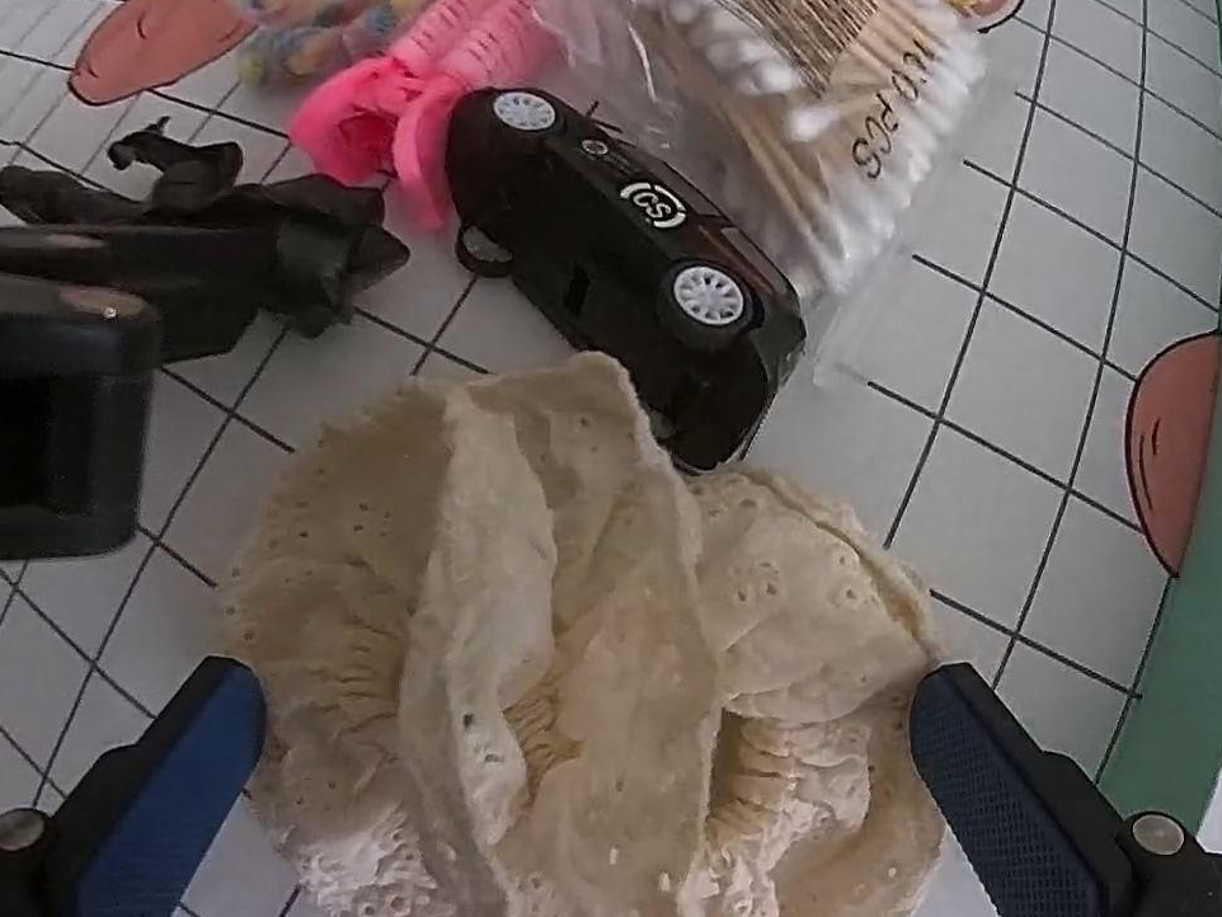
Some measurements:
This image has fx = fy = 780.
(1) After the wrist spins the camera half a turn around its viewing axis, where would the black toy car be relative to the pink comb clip: right or left?
Solution: left
(2) If I drag the black toy car straight away from the pink comb clip, which way does it move in the image, right or left?
Solution: right
